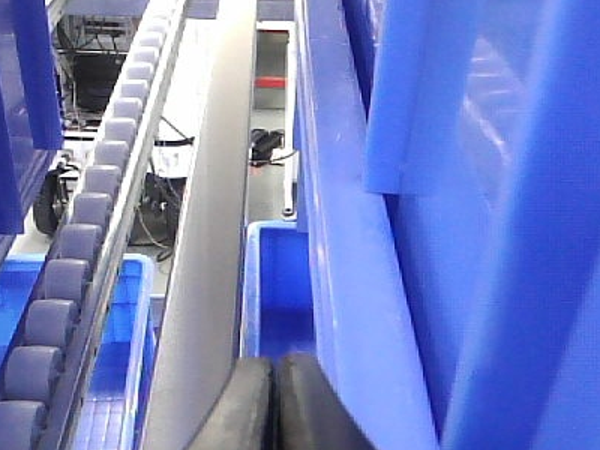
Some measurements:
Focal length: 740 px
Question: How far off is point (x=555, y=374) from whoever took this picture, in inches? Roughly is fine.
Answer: In camera coordinates, point (x=555, y=374) has a depth of 5 inches.

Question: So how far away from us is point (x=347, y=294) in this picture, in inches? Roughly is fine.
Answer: From the lens, point (x=347, y=294) is about 7 inches away.

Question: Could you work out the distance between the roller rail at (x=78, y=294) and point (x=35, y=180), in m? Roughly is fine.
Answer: The distance from the roller rail at (x=78, y=294) to point (x=35, y=180) is 0.07 meters.

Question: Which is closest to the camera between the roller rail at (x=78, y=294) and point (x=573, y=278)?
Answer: Of the roller rail at (x=78, y=294) and point (x=573, y=278), nearest the camera position is point (x=573, y=278).

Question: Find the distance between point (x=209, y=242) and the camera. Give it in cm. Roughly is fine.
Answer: The distance between the lens and point (x=209, y=242) is 45 centimeters.

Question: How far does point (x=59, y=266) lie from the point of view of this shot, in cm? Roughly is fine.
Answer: The distance from the camera to point (x=59, y=266) is 44 centimeters.

